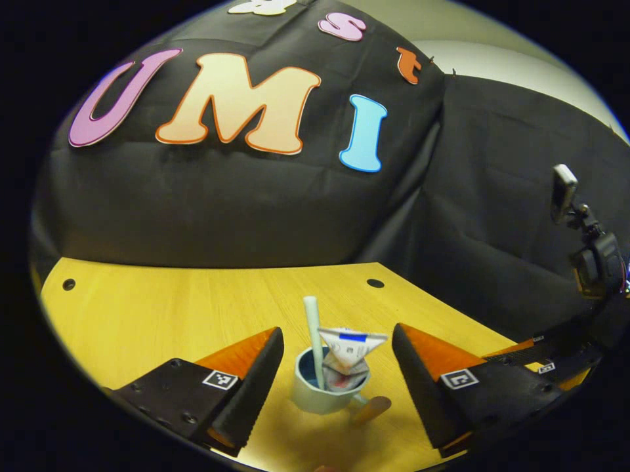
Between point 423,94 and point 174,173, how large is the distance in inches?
35.59

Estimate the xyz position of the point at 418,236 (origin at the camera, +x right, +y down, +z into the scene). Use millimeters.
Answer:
(428, 3, 800)

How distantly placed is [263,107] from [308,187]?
0.877ft

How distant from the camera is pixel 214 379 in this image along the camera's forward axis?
63mm

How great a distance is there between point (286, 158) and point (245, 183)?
0.120 metres

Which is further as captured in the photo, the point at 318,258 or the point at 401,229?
the point at 401,229

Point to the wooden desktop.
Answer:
(150, 308)

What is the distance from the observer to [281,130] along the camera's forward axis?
442 millimetres

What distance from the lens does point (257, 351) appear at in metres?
0.104

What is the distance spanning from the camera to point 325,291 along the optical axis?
52.7cm

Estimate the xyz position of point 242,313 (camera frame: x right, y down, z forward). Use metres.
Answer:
(-0.152, 0.175, 0.385)

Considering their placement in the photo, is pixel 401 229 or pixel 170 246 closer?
pixel 170 246

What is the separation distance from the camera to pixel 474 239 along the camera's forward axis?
597 mm

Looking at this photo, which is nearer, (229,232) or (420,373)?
(420,373)

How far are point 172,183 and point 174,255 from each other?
0.199 m

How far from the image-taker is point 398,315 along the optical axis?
45.6cm

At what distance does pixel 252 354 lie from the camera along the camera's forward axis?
10.0cm

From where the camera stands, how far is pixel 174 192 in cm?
38.4
